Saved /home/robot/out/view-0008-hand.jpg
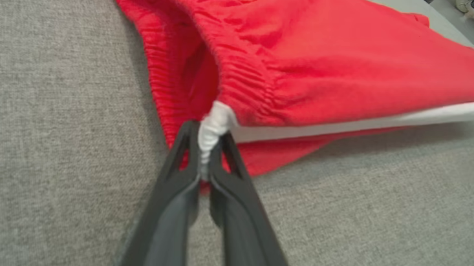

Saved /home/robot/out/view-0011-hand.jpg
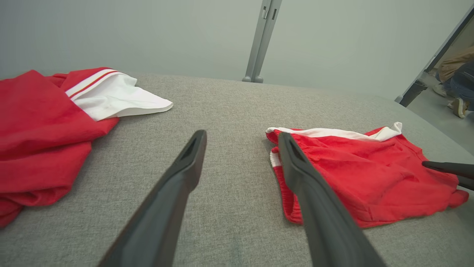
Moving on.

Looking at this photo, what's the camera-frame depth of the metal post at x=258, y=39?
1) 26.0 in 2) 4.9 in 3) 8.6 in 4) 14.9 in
1
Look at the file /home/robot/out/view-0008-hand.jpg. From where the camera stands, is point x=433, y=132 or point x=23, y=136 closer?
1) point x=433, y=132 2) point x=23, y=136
2
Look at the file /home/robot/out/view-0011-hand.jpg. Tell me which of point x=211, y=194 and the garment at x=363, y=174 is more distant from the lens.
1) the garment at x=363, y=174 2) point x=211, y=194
1
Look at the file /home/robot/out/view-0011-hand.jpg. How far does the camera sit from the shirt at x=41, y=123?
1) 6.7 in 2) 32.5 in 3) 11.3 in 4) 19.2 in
1
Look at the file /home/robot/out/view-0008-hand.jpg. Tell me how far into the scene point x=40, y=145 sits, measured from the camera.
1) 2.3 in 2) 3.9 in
2
